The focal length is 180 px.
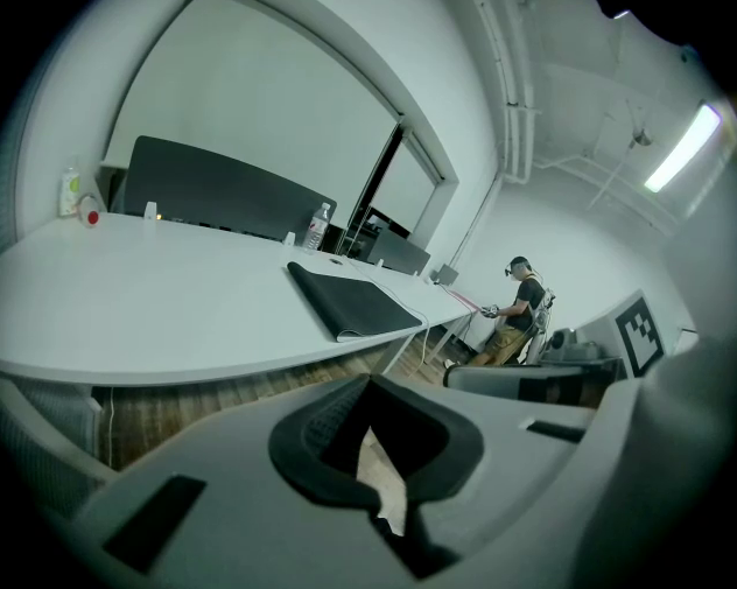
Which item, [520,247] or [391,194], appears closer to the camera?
[391,194]

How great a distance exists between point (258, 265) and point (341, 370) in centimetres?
104.3

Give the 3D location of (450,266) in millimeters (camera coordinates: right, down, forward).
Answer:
(1265, -430, 2551)

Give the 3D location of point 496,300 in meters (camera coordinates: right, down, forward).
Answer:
(1.999, 0.099, 2.414)

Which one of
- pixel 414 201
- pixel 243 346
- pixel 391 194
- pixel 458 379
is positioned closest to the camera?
pixel 458 379

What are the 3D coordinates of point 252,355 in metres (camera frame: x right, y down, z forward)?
(-0.161, 0.085, 0.214)

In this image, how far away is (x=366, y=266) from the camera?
103.2cm

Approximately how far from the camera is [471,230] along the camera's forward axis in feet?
7.748

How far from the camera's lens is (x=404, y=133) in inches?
39.02

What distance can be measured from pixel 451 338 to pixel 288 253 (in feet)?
9.664

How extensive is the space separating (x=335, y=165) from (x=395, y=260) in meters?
0.767

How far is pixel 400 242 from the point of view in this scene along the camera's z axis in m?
1.210

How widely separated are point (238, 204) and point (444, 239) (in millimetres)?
1969

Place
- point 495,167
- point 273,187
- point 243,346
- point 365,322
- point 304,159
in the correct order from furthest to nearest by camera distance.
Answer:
point 495,167 → point 304,159 → point 273,187 → point 365,322 → point 243,346

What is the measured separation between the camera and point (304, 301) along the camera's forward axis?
0.401m

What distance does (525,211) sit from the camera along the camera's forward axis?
81.34 inches

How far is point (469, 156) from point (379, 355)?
7.052 ft

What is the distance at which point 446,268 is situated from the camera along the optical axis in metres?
2.137

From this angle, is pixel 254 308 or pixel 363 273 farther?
pixel 363 273

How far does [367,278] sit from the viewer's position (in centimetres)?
82.2

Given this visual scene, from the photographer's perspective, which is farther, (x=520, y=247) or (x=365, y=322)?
(x=520, y=247)

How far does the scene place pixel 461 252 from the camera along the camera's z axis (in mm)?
2470

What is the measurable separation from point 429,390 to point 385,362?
71.1 cm
